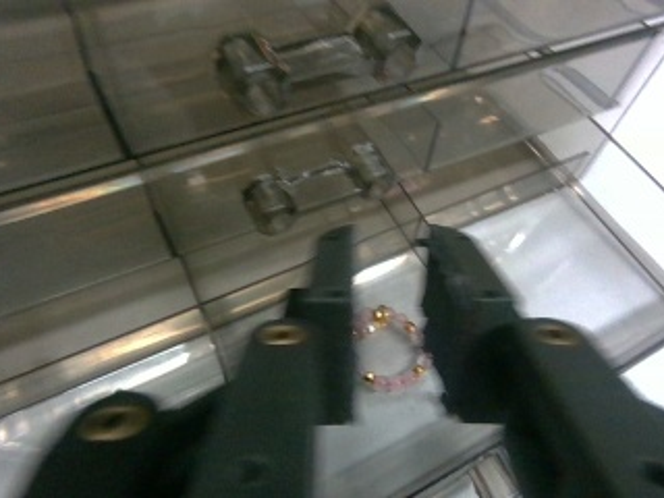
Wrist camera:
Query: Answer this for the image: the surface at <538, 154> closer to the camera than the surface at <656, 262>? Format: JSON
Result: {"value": false}
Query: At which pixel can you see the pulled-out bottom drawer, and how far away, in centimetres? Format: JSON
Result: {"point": [573, 270], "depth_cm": 15.7}
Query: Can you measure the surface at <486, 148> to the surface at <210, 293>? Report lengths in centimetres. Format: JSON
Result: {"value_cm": 9.6}
